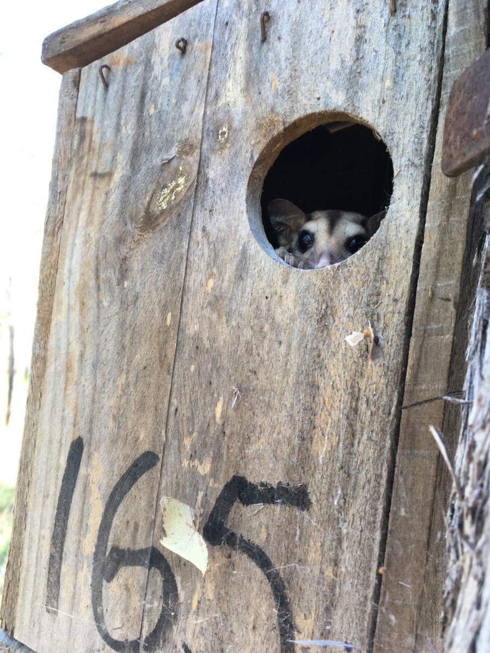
Give the depth of pixel (349, 355) relative to the camera. (in centimetres) No need to be exact.
about 22 centimetres

Which is at a greater distance from the camera, pixel (108, 224) or the sugar glider?
the sugar glider

Now find how far pixel (323, 383) is from the sugar glider at (318, 234). (in centimetres) No need to be exact.
about 16 centimetres

Compute the depth of the round hole in wood at (320, 191) in camera coordinates. (in centimetres) No need to be exact.
about 39 centimetres

